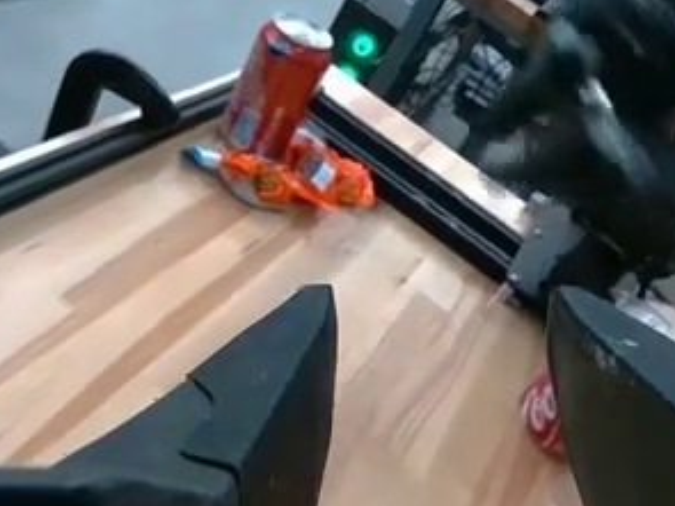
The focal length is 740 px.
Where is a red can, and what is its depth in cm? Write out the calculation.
Pixel: (289, 62)
Opposite edges: (242, 72), (309, 102)
Apparent size = √((309 − 242)² + (102 − 72)²) = 73 px
Actual size ≈ 6.2 cm
Distance from the camera = focal length × actual size ÷ apparent size = 740 × 6.2 ÷ 73 = 62.8 cm
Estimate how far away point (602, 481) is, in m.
0.09
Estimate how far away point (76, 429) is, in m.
0.40
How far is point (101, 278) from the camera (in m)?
0.48
